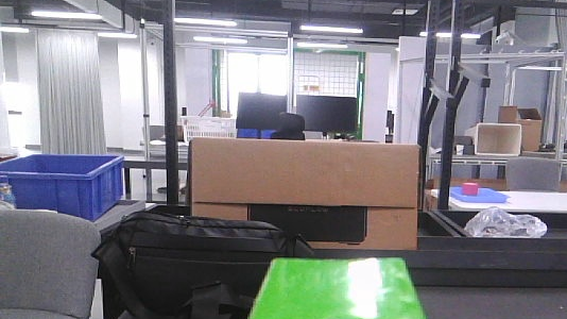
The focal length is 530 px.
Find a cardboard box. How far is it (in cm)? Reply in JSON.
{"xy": [303, 189], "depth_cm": 104.0}
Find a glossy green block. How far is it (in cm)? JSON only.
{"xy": [338, 301], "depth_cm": 9.2}
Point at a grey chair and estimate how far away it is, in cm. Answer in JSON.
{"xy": [43, 280], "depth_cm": 123.4}
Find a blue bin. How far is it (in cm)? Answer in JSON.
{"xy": [64, 182], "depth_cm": 151.6}
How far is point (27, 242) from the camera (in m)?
1.241
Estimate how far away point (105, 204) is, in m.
1.702
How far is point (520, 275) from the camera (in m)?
1.082
